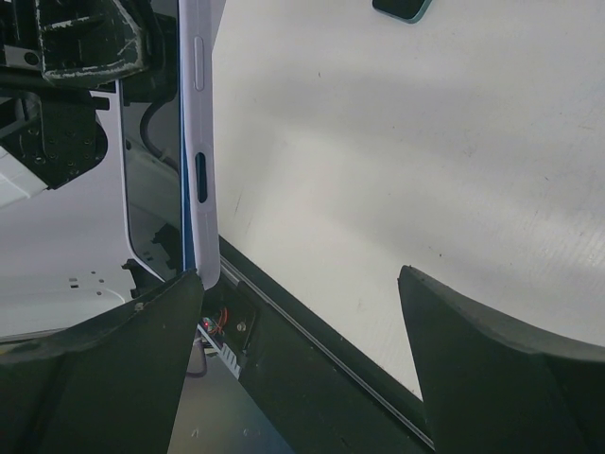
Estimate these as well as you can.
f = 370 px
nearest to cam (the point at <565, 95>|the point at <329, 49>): the point at <565, 95>
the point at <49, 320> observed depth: 396 millimeters
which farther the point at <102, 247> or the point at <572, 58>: the point at <102, 247>
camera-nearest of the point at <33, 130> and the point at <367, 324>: the point at <33, 130>
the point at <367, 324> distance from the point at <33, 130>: 339 millimeters
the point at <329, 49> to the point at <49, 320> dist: 448 millimeters
